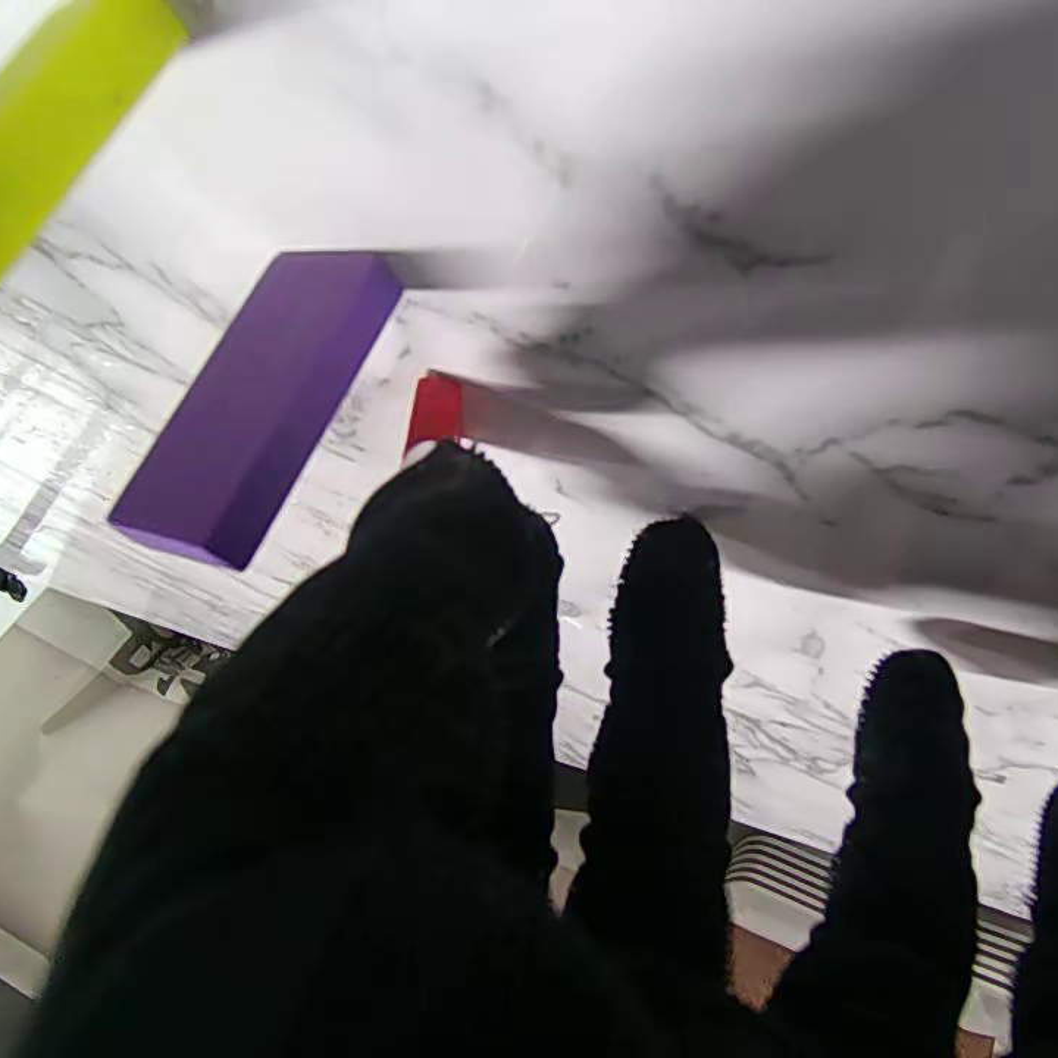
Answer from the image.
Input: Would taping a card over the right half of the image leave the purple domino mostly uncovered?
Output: yes
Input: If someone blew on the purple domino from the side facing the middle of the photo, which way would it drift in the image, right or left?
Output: left
